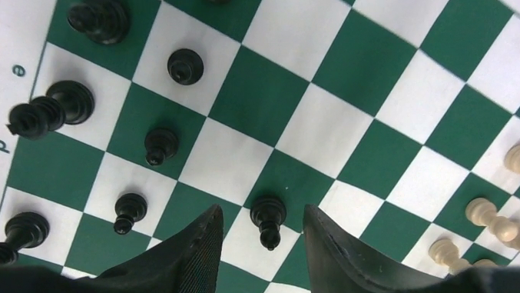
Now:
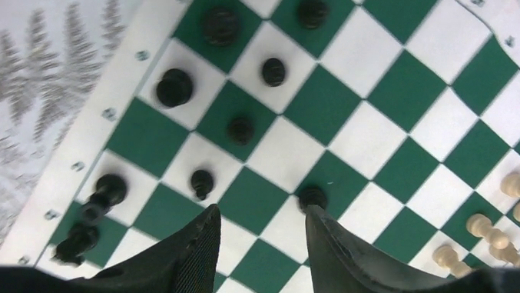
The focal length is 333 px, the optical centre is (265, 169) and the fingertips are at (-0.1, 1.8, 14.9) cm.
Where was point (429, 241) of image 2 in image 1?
[422, 236]
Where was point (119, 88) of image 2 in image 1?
[3, 113]
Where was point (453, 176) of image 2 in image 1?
[441, 159]
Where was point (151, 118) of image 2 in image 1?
[52, 144]
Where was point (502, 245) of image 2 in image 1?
[509, 236]
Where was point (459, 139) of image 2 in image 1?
[443, 113]
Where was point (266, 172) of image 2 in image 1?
[206, 185]
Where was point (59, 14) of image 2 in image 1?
out of view
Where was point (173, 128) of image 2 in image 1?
[81, 151]
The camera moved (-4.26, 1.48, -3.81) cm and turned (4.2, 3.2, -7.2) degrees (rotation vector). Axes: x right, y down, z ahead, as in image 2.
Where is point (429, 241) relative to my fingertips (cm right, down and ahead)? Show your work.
Same point in image 1: (422, 236)
Lens distortion: small
Without the rotation = (422, 236) rotated by (-4.2, -3.2, 7.2) degrees = (392, 278)
Disparity in x = 392 - 429 = -37 px
Pixels from centre = 392 - 265 = 127 px
Depth = (focal length * move right - pixels from centre * move ahead) / disparity = (333 * (-4.26) - 127 * (-3.81)) / (-37) = (-1418.58 - (-483.87)) / (-37) = -934.71 / (-37) = 25.3 cm
Right of the camera: about 12.6 cm
Down from the camera: about 5.4 cm
From the fingertips = (right, down, depth) - fingertips = (12.6, 5.4, 25.3) - (-0.1, 1.8, 14.9) = (12.7, 3.6, 10.4) cm
Would the fingertips close on that exact spot? no
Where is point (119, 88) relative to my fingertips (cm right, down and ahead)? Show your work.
Same point in image 1: (3, 113)
Lens distortion: small
Without the rotation = (3, 113) rotated by (-4.2, -3.2, 7.2) degrees = (-17, 101)
Disparity in x = -17 - 119 = -136 px
Pixels from centre = -17 - 265 = -282 px
Depth = (focal length * move right - pixels from centre * move ahead) / disparity = (333 * (-4.26) - (-282) * (-3.81)) / (-136) = (-1418.58 - 1074.42) / (-136) = -2493 / (-136) = 18.3 cm
Right of the camera = (x - centre x) * depth / focal length = (119 - 265) * 18.3 / 333 = -8.0 cm
Down from the camera = (y - centre y) * depth / focal length = (88 - 169) * 18.3 / 333 = -4.5 cm
From the fingertips = (right, down, depth) - fingertips = (-8.0, -4.5, 18.3) - (-0.1, 1.8, 14.9) = (-7.9, -6.3, 3.4) cm
Would the fingertips close on that exact spot? no
